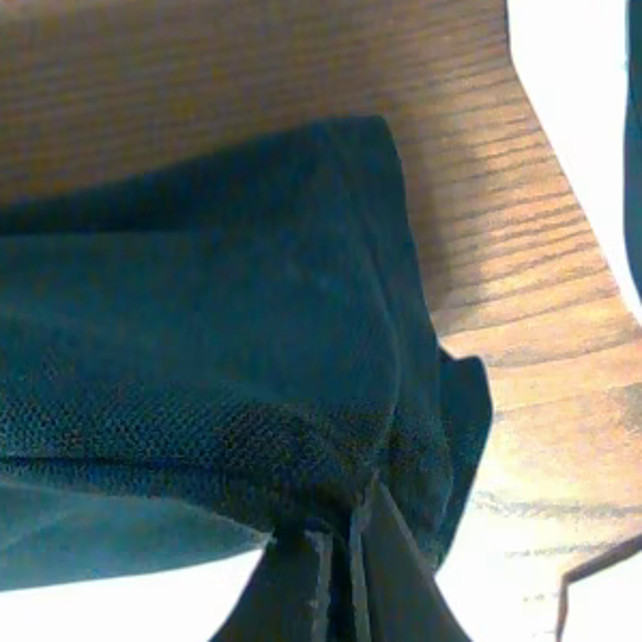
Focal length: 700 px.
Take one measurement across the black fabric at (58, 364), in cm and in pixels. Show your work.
Real size ≈ 12.5 cm
Endpoints: (41, 202), (82, 578)
Apparent size = √((82 - 41)² + (578 - 202)²) = 378 px
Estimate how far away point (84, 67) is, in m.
0.201
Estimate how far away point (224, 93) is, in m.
0.206
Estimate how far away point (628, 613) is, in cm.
25.4
